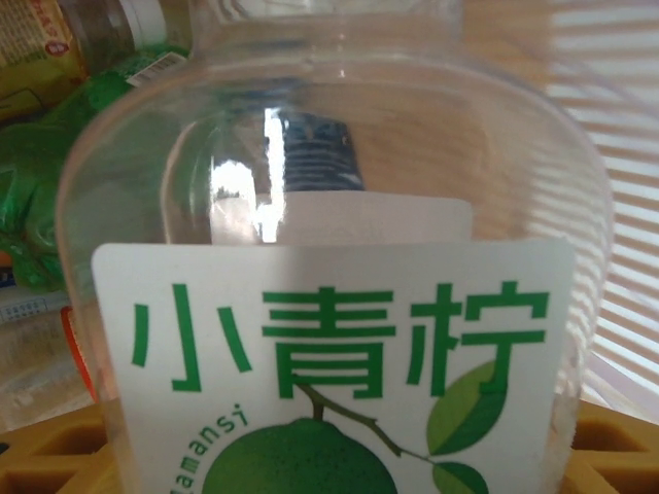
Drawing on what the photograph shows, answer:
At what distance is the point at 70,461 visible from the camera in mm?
60

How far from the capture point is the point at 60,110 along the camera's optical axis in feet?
0.486

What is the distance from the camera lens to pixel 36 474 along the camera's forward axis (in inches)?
2.32

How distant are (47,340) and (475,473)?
183 mm

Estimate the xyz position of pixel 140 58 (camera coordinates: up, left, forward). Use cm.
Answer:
(8.3, 8.1, 17.6)

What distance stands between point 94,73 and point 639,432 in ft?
0.670

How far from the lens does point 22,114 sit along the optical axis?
0.522ft

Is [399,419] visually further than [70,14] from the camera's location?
No

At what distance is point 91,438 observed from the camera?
7.3 centimetres

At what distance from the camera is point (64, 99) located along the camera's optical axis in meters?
0.163

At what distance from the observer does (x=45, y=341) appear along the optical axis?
171mm

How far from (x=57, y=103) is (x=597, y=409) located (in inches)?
7.96

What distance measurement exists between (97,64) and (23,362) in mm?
130

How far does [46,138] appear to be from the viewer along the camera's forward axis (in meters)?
0.135

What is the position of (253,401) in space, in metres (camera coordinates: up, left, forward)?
(-0.019, 0.009, 0.050)

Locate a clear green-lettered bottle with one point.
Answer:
(340, 310)

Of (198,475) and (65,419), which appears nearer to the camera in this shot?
(198,475)

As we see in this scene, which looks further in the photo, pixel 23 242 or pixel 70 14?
pixel 70 14
